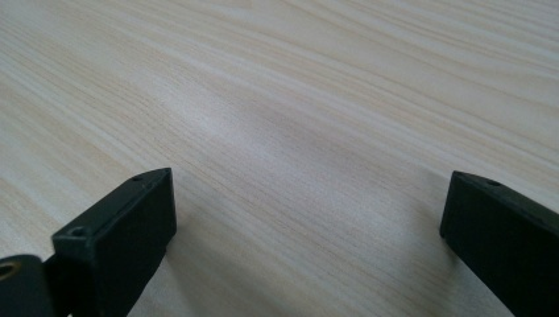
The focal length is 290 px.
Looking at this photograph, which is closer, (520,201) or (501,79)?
(520,201)

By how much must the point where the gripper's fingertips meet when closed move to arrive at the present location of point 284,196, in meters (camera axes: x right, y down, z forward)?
(-0.007, 0.008, -0.005)

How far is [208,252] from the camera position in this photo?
98 mm

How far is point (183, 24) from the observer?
14.8cm

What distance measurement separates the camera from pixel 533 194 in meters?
0.11

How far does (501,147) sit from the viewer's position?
0.381 feet

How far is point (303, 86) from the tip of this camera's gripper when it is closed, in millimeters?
43

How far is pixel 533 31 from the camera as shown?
0.15 m

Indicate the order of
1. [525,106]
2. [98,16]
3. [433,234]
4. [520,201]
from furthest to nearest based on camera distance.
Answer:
[98,16]
[525,106]
[433,234]
[520,201]

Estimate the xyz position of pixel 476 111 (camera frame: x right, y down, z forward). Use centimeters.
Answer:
(8.6, -2.0, 12.4)

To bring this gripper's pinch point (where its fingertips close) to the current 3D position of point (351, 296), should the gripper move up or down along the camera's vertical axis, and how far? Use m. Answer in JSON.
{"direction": "down", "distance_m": 0.038}

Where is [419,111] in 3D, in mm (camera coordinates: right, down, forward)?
(61, -20, 124)

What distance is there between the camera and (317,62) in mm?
137

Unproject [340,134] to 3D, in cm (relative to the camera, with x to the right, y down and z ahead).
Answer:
(2.6, -1.0, 11.9)

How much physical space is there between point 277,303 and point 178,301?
0.03 m

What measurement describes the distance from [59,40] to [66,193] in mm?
86

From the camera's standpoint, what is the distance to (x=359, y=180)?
0.11 meters

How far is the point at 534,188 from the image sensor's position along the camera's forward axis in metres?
0.11

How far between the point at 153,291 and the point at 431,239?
9.6 cm

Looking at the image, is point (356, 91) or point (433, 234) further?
point (356, 91)

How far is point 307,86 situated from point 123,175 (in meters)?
0.09

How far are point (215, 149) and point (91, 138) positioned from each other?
0.05 metres

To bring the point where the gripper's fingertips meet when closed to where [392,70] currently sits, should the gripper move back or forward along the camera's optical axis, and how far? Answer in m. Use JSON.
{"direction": "forward", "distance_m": 0.023}

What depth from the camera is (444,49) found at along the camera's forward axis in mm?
141

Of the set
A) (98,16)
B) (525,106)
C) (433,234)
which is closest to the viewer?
(433,234)

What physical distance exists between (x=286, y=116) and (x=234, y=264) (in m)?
0.06

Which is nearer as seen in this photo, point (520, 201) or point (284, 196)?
point (520, 201)
